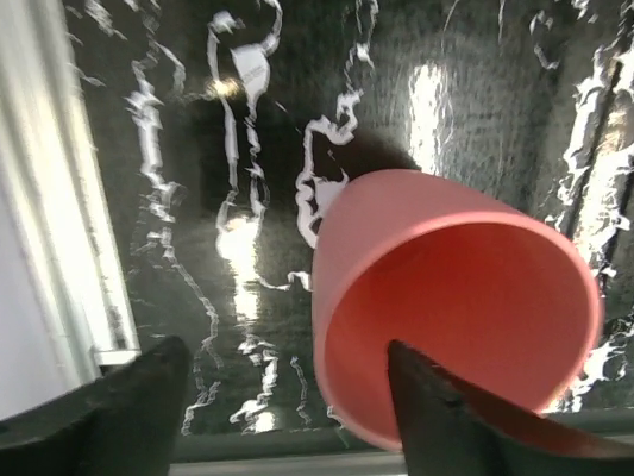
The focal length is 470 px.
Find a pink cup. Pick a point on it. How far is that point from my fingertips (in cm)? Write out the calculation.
Where the fingertips would meet: at (289, 350), depth ≈ 14.9 cm
Pink cup: at (427, 262), depth ≈ 21.9 cm
Forward = object depth - fingertip depth = 21.9 - 14.9 = 7.0 cm
Right of the fingertips ≈ 6.4 cm
Down from the fingertips ≈ -3.2 cm
Distance = √(forward² + right² + down²) = √(7.0² + 6.4² + (-3.2)²) = 10.0 cm
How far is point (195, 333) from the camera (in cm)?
24.6
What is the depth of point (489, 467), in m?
0.076
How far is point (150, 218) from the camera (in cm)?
21.7
